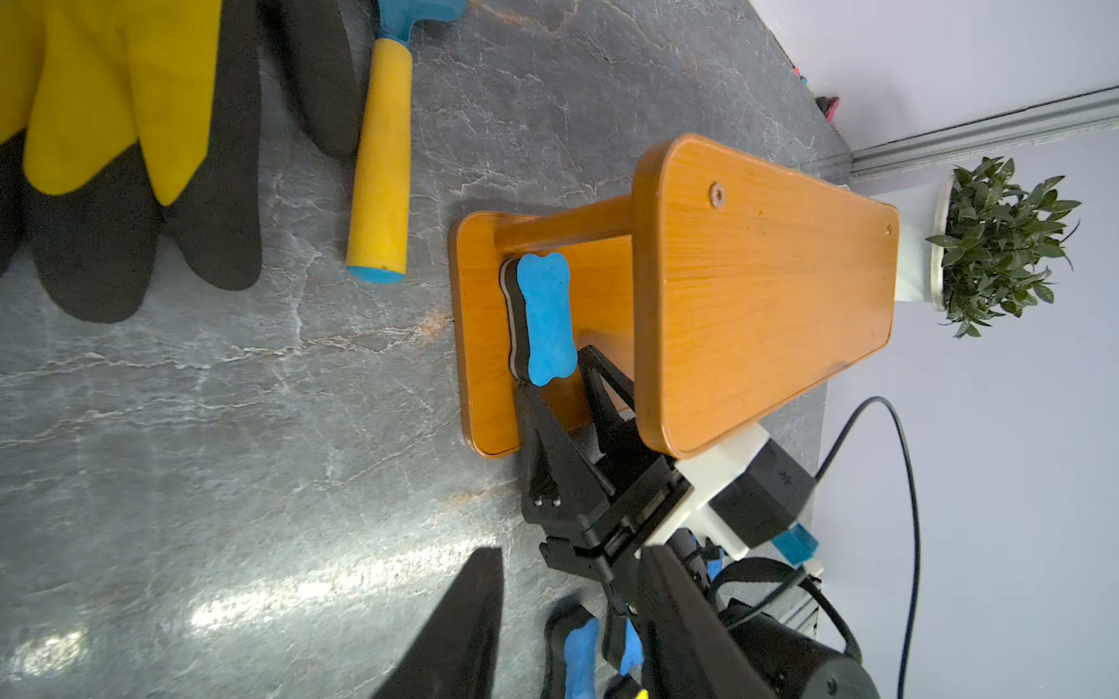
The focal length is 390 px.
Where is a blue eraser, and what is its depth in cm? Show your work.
Pixel: (534, 278)
Endpoints: (509, 323), (571, 315)
Apparent size = √((571 - 509)² + (323 - 315)²) = 63 px
Physical size ≈ 3.7 cm
Distance from the camera = focal length · physical size / apparent size = 390 · 3.7 / 63 = 22.9 cm
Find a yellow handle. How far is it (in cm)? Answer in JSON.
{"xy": [382, 180], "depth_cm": 17.5}
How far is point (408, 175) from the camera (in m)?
0.185
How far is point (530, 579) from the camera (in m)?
0.273
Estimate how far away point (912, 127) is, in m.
0.624
